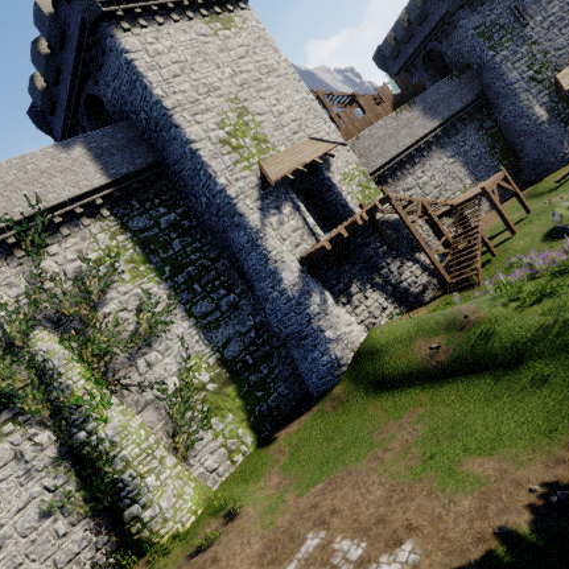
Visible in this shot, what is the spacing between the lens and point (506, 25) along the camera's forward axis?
3211 cm

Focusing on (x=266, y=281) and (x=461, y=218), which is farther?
(x=461, y=218)

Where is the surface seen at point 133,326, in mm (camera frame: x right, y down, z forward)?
(-6597, 1841, 18037)

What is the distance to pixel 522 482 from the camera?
9428 millimetres

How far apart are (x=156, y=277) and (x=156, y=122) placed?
24.2ft

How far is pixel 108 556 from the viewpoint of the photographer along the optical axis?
1477 centimetres

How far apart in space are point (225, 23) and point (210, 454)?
22.1m

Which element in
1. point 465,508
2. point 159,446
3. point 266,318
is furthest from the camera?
point 266,318

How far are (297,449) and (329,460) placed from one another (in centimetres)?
240

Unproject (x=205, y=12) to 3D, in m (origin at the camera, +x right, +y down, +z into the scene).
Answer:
(-4.24, -14.33, 22.08)

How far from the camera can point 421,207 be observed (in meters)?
24.2

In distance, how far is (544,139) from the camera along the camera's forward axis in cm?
3213

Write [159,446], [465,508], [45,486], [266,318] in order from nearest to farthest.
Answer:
[465,508]
[45,486]
[159,446]
[266,318]

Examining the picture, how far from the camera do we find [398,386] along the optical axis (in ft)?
54.1

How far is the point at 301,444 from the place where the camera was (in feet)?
58.2

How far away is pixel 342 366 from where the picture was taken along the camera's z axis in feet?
63.2

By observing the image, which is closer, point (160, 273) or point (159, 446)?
point (159, 446)

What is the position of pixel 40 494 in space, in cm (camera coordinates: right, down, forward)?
(-864, 740, 1441)

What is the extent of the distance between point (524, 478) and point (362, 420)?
7.60 meters

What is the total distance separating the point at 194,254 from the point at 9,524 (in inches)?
506

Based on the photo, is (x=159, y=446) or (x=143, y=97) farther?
(x=143, y=97)

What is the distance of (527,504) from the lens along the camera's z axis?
8.81m

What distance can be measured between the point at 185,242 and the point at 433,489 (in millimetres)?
15009
